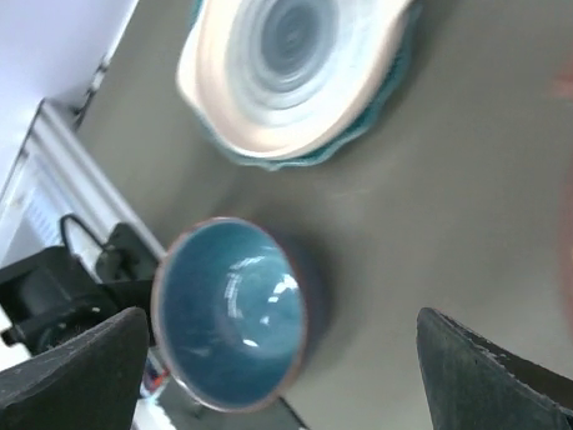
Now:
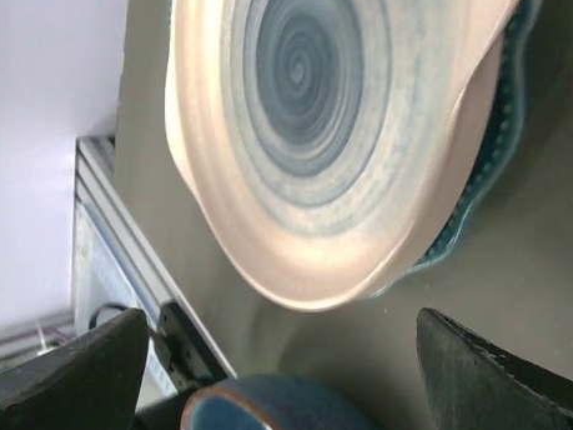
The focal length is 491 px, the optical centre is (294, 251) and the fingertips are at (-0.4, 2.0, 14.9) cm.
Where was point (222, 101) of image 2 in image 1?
[228, 55]
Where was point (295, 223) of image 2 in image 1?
[270, 121]
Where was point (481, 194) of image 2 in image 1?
[388, 91]
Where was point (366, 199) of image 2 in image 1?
[325, 97]
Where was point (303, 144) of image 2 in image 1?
[286, 74]
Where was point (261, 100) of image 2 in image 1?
[260, 51]
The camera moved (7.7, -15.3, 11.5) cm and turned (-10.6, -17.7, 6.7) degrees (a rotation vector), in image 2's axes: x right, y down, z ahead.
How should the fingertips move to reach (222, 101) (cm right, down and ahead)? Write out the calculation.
Match in image 1: (228, 55)
Lens distortion: small
With the camera's turn undone = (228, 55) rotated by (10.6, 17.7, -6.7) degrees = (351, -59)
Parallax in y = -59 − 101 = -160 px
Pixels from centre = -59 − 251 = -310 px
Depth = (focal length × move down − pixels from centre × move ahead) / parallax = (491 × (-15.3) − (-310) × 11.5) / (-160) = (-7512.3 − (-3565)) / (-160) = -3947.3 / (-160) = 24.7 cm
Right of the camera = (x − centre x) × depth / focal length = (222 − 294) × 24.7 / 491 = -3.6 cm
Down from the camera = (y − centre y) × depth / focal length = (101 − 251) × 24.7 / 491 = -7.5 cm
From the fingertips = (right, down, depth) − fingertips = (-3.6, -7.5, 24.7) − (-0.4, 2.0, 14.9) = (-3.2, -9.5, 9.8) cm
Between the fingers? no
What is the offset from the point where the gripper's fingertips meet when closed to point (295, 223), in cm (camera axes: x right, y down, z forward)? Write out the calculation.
Match in image 1: (270, 121)
Lens distortion: small
With the camera's turn undone = (270, 121) rotated by (10.6, 17.7, -6.7) degrees = (406, 6)
Parallax in y = 6 − 223 = -217 px
Pixels from centre = 6 − 251 = -245 px
Depth = (focal length × move down − pixels from centre × move ahead) / parallax = (491 × (-15.3) − (-245) × 11.5) / (-217) = (-7512.3 − (-2817.5)) / (-217) = -4694.8 / (-217) = 21.6 cm
Right of the camera = (x − centre x) × depth / focal length = (295 − 294) × 21.6 / 491 = 0.0 cm
Down from the camera = (y − centre y) × depth / focal length = (223 − 251) × 21.6 / 491 = -1.2 cm
From the fingertips = (right, down, depth) − fingertips = (0.0, -1.2, 21.6) − (-0.4, 2.0, 14.9) = (0.4, -3.2, 6.7) cm
Between the fingers? no
